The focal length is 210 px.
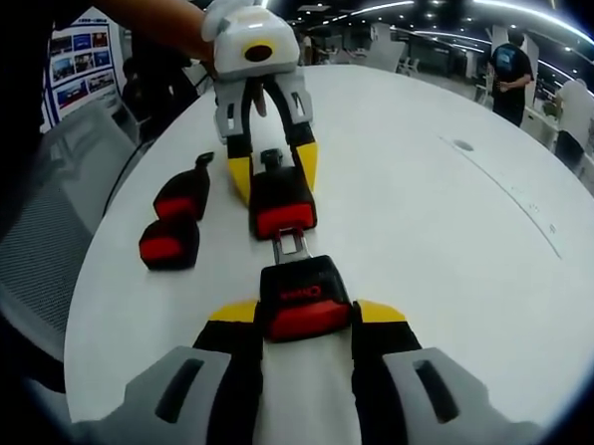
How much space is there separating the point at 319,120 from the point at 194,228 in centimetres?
29.7

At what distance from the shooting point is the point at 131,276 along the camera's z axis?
0.150 meters

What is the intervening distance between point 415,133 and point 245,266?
0.336 m

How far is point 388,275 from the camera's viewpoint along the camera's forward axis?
136mm

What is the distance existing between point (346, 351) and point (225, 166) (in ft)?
0.829

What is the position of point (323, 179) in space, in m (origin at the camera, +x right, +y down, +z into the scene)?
(0.028, -0.046, 0.221)

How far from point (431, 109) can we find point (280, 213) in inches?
21.46

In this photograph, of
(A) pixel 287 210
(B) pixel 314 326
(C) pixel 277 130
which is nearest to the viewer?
(B) pixel 314 326

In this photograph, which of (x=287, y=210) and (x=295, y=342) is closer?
(x=295, y=342)

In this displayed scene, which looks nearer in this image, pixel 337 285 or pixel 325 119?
pixel 337 285

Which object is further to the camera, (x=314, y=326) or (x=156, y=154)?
(x=156, y=154)

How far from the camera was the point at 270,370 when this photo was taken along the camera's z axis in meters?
0.099

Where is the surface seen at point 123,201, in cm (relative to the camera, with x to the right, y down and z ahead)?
(-27.1, -2.9, 24.4)

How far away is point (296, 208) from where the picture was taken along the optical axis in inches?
6.19

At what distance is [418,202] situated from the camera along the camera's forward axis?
18.2 centimetres

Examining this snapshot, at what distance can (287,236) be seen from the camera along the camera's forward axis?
166mm

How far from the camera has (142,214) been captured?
8.42 inches

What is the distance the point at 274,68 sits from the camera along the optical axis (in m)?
0.153

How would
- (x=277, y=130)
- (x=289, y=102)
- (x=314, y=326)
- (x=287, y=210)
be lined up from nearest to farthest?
1. (x=314, y=326)
2. (x=287, y=210)
3. (x=289, y=102)
4. (x=277, y=130)

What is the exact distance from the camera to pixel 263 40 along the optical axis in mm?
120

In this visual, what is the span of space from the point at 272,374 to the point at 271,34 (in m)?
0.238

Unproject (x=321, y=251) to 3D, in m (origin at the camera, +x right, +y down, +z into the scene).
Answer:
(0.018, 0.022, 0.157)

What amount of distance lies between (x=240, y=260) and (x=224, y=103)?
150 millimetres
